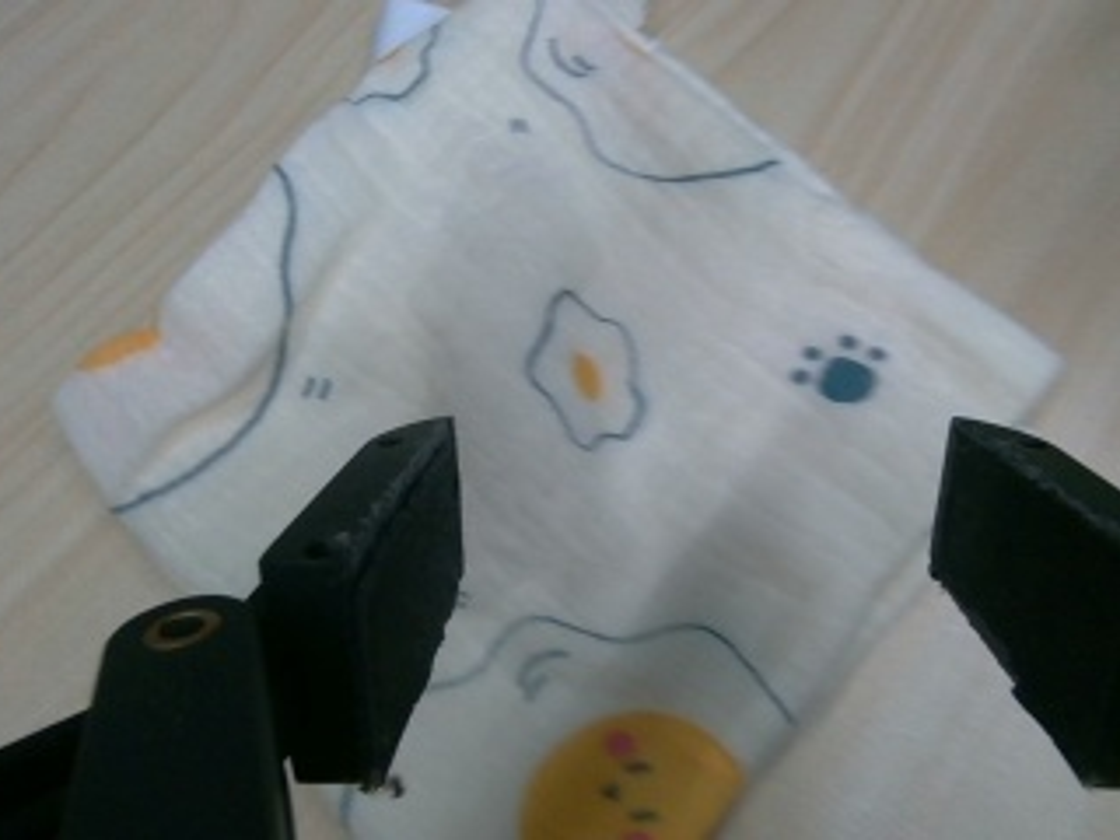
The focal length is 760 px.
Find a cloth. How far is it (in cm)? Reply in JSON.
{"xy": [593, 351], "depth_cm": 16.3}
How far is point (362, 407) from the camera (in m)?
0.158
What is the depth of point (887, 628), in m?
0.144
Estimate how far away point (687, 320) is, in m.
0.166
